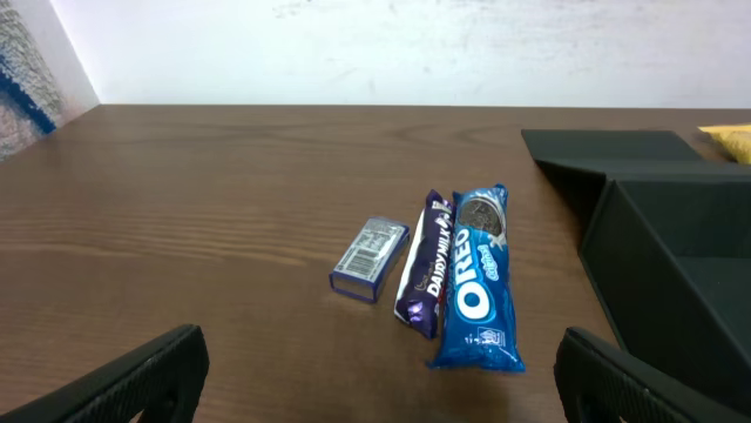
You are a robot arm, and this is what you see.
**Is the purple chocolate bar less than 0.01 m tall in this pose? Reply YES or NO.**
NO.

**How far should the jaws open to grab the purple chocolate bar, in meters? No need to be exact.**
0.03 m.

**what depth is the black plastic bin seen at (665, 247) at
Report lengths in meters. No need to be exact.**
0.23 m.

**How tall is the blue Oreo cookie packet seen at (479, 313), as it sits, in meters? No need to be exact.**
0.04 m.

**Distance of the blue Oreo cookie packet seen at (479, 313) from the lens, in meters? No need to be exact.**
0.25 m.

